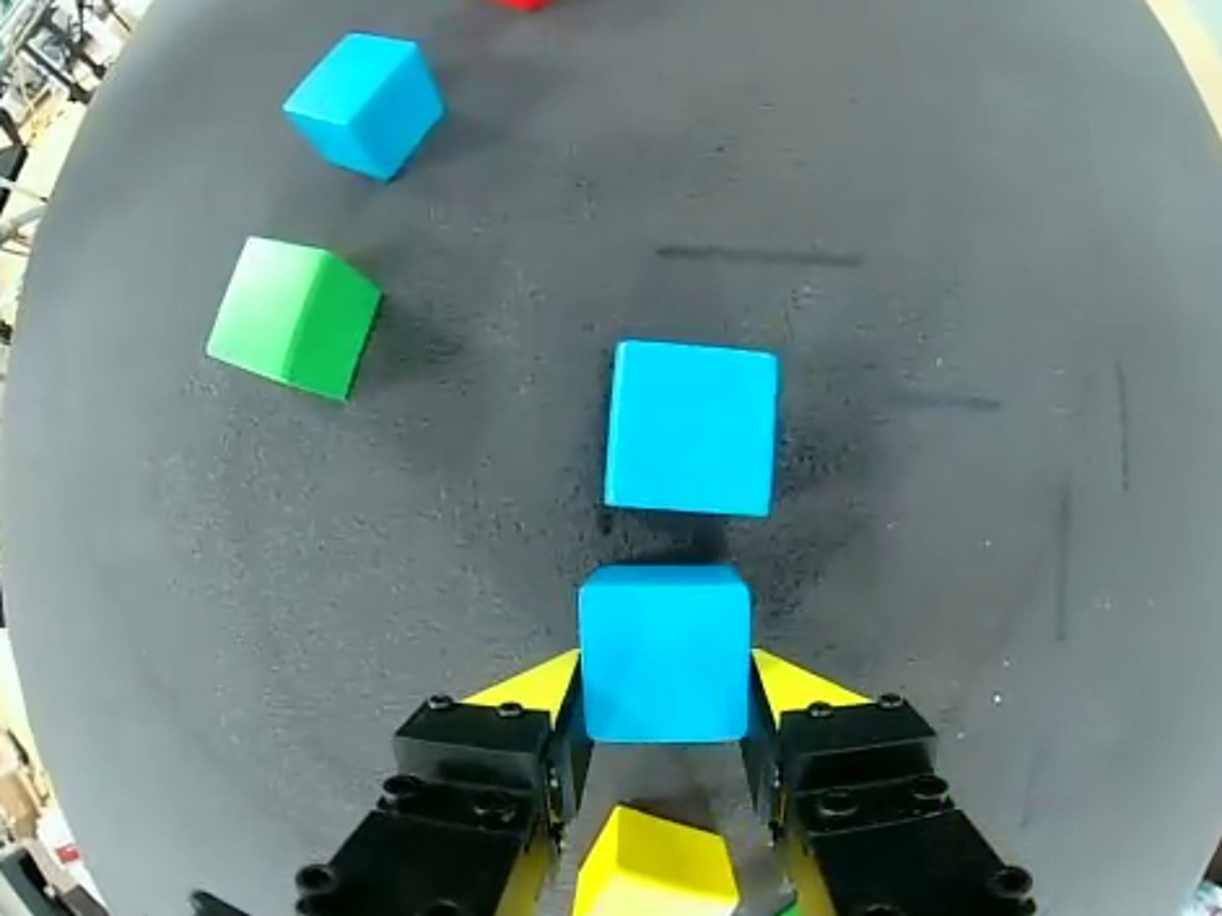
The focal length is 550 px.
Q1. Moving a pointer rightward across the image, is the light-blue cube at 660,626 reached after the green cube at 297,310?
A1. Yes

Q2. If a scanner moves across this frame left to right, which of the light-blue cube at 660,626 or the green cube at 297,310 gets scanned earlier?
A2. The green cube

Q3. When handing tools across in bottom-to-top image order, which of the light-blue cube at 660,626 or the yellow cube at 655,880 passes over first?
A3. The yellow cube

